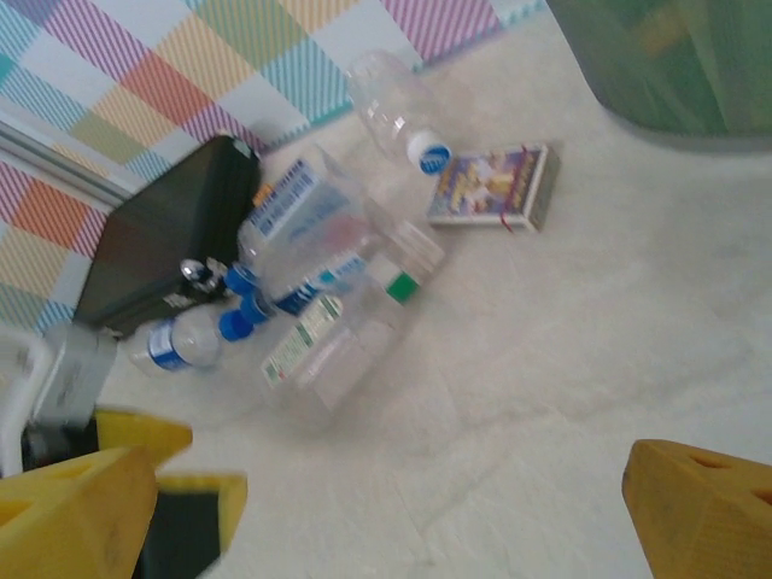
The sideways correction needed to align the end effector with the small printed box at (x=502, y=186) is 8.2 cm right.
Your fingertips get to the bottle at (x=392, y=101) if you move the hand 0.7 cm right, 4.1 cm up and 34.6 cm forward.
The camera sees the small printed box at (x=502, y=186) at a depth of 32.9 cm.
